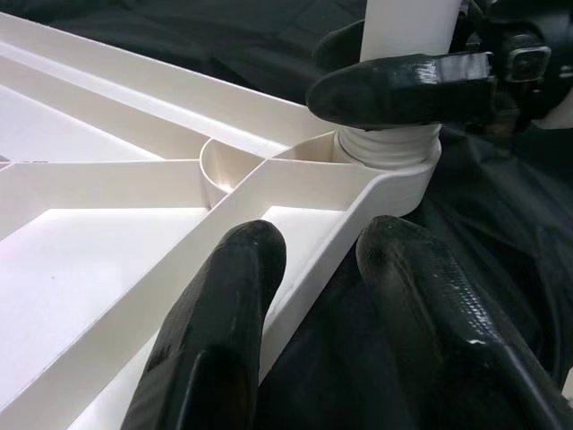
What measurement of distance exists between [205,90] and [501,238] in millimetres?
172

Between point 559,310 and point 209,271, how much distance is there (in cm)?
14.2

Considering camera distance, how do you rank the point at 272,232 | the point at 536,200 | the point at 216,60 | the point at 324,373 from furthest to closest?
the point at 216,60
the point at 536,200
the point at 324,373
the point at 272,232

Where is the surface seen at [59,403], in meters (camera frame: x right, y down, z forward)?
(-0.066, 0.055, 0.106)

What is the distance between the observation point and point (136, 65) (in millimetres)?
226

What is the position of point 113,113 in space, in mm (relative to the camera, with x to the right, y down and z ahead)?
(-110, -64, 228)

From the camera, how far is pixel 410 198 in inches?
6.60

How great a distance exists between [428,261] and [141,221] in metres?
0.146

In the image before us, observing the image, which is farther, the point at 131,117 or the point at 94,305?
the point at 131,117

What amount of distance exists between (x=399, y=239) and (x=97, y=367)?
104 millimetres

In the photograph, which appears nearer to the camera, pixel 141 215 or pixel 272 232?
pixel 272 232

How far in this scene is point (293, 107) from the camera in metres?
0.191

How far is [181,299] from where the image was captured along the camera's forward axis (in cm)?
7.0

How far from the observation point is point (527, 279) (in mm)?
149

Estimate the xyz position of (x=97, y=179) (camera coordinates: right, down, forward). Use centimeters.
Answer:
(-9.2, -1.7, 17.5)

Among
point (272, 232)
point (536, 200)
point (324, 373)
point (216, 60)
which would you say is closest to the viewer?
point (272, 232)

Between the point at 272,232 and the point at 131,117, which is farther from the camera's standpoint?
the point at 131,117

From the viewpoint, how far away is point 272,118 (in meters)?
0.199

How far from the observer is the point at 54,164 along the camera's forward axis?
0.562ft

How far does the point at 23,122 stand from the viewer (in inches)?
9.70

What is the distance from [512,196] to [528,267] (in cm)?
4.1

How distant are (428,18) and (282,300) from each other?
107mm

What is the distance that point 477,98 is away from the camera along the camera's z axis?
0.124 meters
